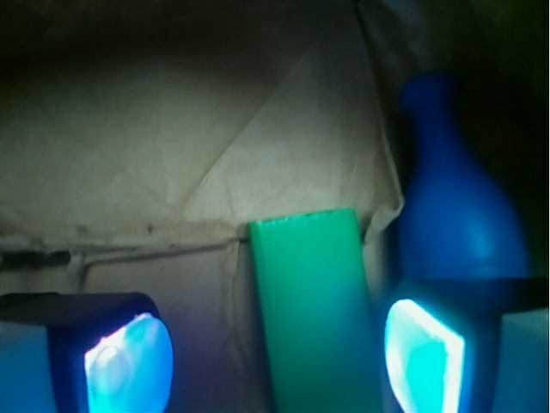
Give me the depth of point (436, 55).
Roughly 0.090 metres
Tell me the distance from the viewpoint to point (29, 291).
Roughly 0.090 metres
If I'm looking through this camera, how far away is point (381, 300)?
Roughly 0.086 metres
